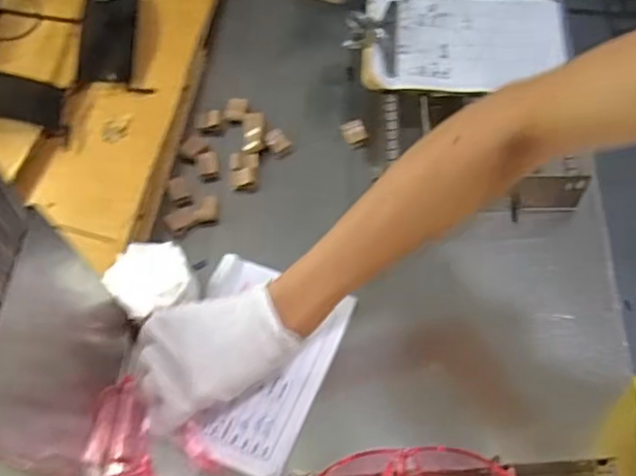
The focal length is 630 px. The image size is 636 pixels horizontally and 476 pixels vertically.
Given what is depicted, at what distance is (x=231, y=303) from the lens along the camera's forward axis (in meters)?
0.49

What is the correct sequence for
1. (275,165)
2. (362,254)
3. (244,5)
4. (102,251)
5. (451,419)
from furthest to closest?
1. (244,5)
2. (451,419)
3. (275,165)
4. (102,251)
5. (362,254)

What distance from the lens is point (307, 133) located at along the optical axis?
2.296 ft

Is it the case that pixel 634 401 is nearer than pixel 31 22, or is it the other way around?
pixel 634 401

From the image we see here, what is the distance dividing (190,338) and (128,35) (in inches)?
18.15

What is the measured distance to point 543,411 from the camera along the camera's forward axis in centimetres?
78.9

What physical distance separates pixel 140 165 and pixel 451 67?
33.6 centimetres

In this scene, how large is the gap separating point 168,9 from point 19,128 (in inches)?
9.49

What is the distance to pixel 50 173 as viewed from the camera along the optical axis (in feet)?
2.14

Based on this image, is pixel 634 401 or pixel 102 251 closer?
pixel 634 401

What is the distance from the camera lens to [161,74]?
72.4cm

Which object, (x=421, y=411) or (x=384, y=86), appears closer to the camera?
(x=384, y=86)

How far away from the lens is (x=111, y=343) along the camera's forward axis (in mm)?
608

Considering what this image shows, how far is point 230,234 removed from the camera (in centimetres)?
66.1

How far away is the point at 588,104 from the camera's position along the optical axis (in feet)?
1.13

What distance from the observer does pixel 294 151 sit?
2.264ft

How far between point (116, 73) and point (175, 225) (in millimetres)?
243

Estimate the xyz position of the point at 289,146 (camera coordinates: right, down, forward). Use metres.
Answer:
(-0.029, -0.100, 0.690)

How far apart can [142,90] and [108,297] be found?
0.874ft

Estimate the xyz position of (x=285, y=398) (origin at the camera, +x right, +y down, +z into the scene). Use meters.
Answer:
(-0.026, 0.138, 0.548)

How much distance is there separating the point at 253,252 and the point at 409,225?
26.1 centimetres

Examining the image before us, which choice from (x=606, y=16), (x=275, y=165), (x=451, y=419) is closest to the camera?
(x=275, y=165)

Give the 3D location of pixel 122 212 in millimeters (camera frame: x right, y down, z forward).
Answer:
(-182, -24, 614)
